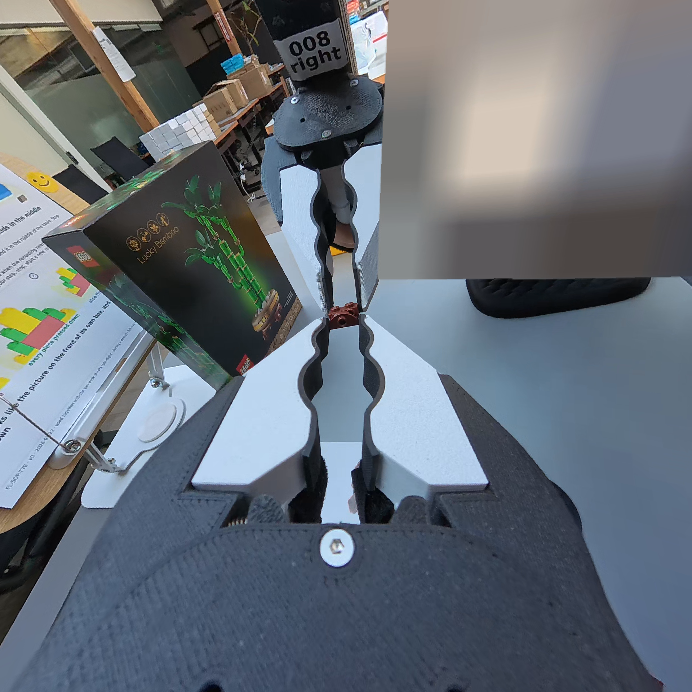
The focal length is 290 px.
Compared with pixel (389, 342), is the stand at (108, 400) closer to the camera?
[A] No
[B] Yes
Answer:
A
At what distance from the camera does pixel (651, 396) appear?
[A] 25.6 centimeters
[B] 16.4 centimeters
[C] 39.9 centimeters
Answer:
A
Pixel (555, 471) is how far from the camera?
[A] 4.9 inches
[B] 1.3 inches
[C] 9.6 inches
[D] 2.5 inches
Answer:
C
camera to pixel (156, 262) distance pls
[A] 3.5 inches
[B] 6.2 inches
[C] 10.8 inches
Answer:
C
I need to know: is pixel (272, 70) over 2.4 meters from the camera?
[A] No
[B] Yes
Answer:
B
